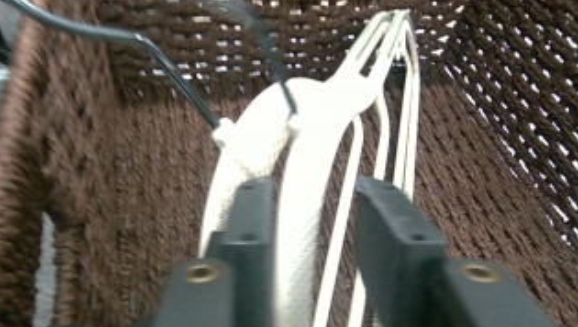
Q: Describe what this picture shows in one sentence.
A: A dark gripper reaches into a brown woven basket holding a white item with long thin strands, with dark cord-like pieces near the top.
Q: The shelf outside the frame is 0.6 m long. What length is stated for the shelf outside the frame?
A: The shelf is stated to be 0.6 m long.
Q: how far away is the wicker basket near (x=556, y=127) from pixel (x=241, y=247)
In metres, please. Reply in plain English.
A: The distance is about 0.23 meters.
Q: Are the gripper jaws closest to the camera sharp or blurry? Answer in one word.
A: Blurry
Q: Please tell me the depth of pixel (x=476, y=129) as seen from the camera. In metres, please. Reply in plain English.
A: It's 0.28 meters away.
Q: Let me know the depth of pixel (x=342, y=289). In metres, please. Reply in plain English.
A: About 0.20 meters from the camera.
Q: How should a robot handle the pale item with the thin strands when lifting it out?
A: Grip its wider part gently and lift slowly so the thin strands don't snag or tangle.
